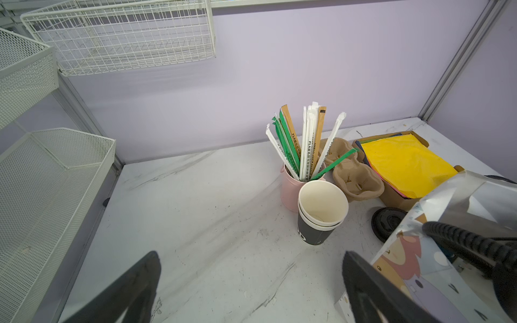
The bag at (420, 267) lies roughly 15 centimeters from the fingertips.
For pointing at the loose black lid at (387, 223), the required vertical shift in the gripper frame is down.
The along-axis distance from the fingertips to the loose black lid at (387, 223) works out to 24 centimeters.
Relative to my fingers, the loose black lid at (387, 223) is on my right.
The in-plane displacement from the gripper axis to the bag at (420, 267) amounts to 14 centimeters right and 6 centimeters down.
